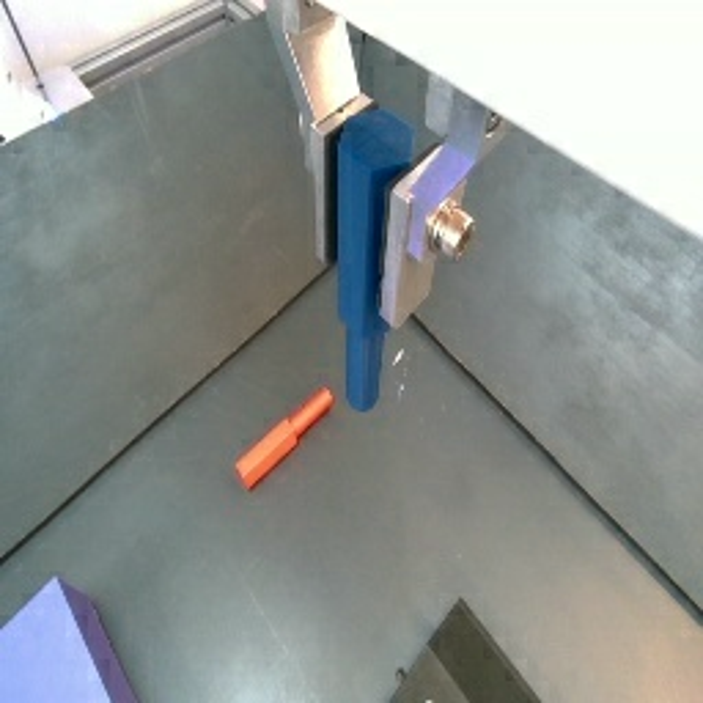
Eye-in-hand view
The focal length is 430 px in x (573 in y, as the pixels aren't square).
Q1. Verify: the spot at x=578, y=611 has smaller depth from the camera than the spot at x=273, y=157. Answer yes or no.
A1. yes

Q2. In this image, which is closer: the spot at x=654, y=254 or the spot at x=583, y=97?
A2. the spot at x=583, y=97

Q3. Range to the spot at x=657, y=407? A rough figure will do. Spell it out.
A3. three hundred fifty-four millimetres

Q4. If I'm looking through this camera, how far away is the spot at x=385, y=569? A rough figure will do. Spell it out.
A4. three hundred sixty millimetres

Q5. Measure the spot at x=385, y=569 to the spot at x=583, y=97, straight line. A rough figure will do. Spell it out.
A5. three hundred thirty-seven millimetres

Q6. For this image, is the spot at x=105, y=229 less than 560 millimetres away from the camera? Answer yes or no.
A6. yes

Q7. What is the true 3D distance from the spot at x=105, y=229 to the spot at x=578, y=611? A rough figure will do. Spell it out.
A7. four hundred sixty-seven millimetres

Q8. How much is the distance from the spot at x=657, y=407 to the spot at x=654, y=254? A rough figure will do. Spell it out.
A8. ninety-five millimetres

